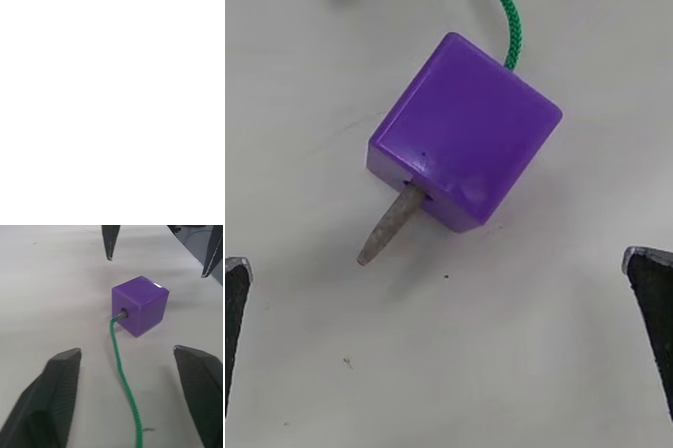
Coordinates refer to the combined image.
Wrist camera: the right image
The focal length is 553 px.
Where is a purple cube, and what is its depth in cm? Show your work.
Pixel: (465, 132)
Edge pixels: (422, 188), (508, 70)
Apparent size = sqrt((508 - 422)^2 + (188 - 70)^2) = 146 px
Physical size ≈ 3.0 cm
Depth = focal length * physical size / apparent size = 553 * 3.0 / 146 = 11.4 cm
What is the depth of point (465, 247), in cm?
13.4
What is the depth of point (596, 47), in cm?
14.0
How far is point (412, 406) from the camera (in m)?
0.13
